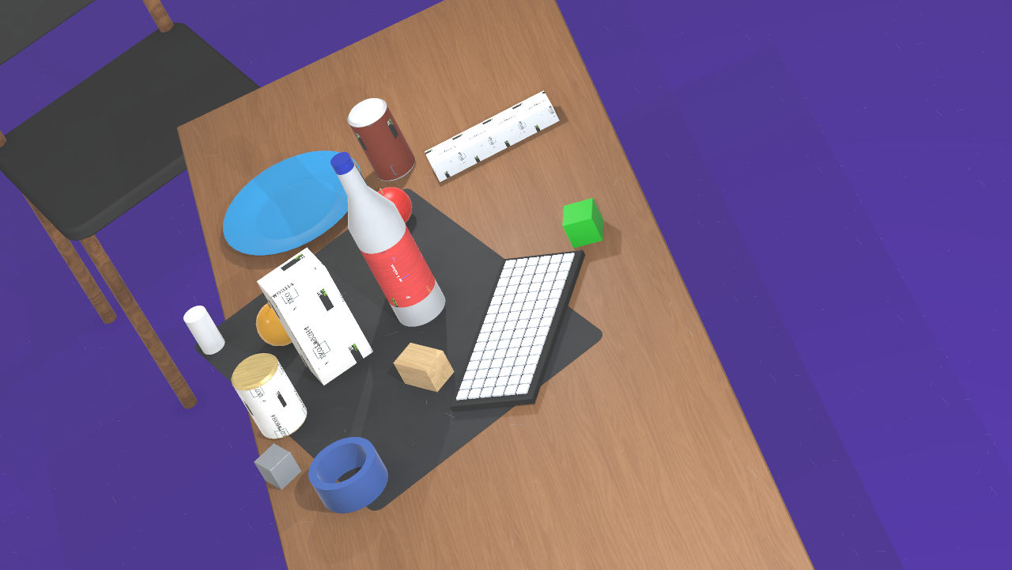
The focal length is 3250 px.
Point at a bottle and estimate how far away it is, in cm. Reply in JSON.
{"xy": [389, 248], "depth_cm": 469.1}
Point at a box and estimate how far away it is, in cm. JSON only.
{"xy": [315, 316], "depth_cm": 470.3}
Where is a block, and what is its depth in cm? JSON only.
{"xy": [583, 222], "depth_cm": 474.4}
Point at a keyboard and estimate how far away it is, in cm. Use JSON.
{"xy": [518, 331], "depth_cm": 465.6}
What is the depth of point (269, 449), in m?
4.640
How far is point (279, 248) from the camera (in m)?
5.037
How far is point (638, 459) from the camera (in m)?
4.385
